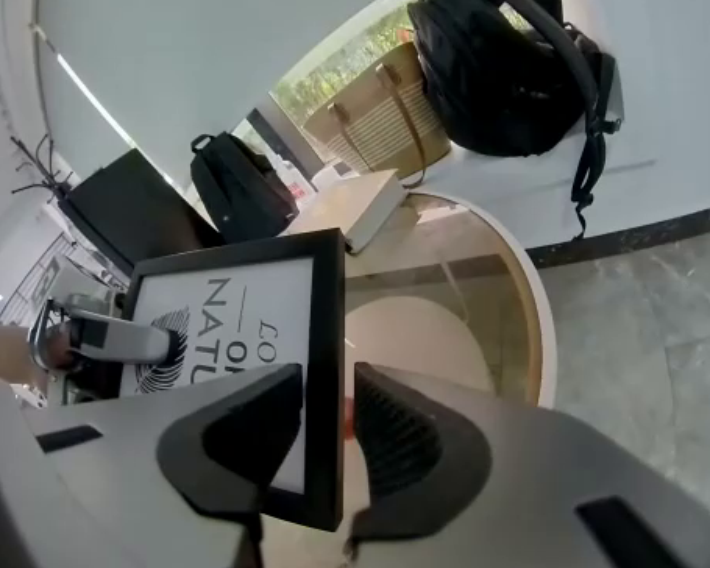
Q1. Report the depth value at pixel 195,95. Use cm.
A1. 62 centimetres

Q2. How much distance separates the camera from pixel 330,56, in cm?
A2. 60 centimetres

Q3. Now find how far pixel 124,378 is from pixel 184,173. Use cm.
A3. 130 centimetres

